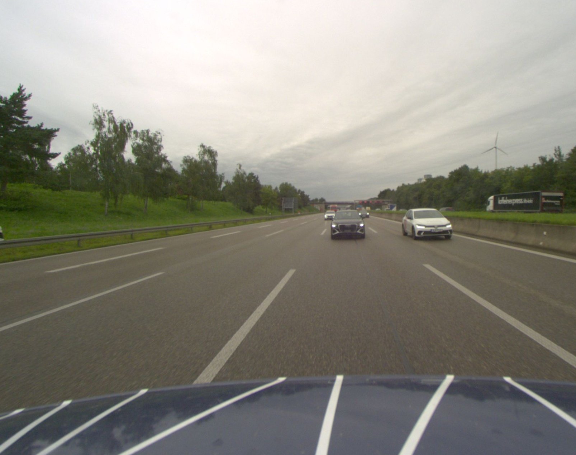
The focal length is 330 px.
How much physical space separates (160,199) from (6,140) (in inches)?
770

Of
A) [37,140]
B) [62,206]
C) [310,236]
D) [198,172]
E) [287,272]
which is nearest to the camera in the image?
[287,272]

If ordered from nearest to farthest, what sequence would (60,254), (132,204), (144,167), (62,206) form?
(60,254) → (62,206) → (144,167) → (132,204)

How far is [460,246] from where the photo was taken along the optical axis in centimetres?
1204

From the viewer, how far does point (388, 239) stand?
1631cm

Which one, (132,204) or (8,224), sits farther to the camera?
(132,204)

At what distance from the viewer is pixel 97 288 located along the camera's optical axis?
28.5 feet

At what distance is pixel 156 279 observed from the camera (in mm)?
9277

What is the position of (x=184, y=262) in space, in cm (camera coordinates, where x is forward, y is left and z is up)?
(1192, 338, -116)

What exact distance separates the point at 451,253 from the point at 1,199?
35.9 metres

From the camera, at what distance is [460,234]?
16.8m

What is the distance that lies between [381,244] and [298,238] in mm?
6265

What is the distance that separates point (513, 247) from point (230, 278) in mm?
9962

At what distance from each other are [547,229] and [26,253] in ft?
74.1

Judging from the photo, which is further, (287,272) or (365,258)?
(365,258)

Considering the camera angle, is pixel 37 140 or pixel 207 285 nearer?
pixel 207 285

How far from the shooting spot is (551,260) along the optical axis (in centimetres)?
809

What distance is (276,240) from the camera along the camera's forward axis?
18.9m

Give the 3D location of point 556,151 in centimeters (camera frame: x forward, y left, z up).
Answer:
(5286, -5013, 1418)

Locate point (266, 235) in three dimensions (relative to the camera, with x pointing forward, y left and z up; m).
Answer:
(23.13, 1.27, -0.51)

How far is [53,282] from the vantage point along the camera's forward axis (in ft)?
32.2

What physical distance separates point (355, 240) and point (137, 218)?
31.9 metres

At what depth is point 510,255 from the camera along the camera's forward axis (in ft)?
30.6
